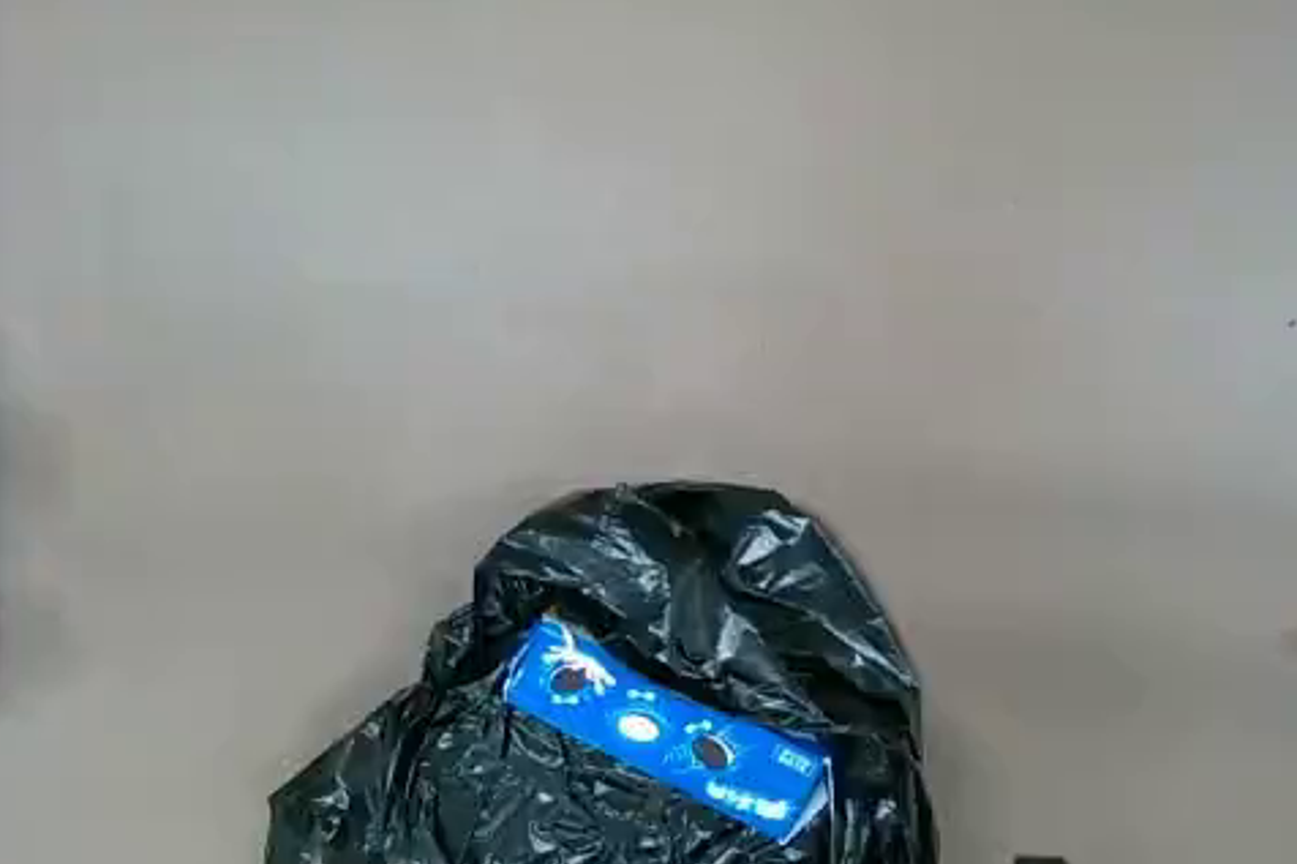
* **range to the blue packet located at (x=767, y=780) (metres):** 0.575
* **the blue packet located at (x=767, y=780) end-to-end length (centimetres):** 18.5
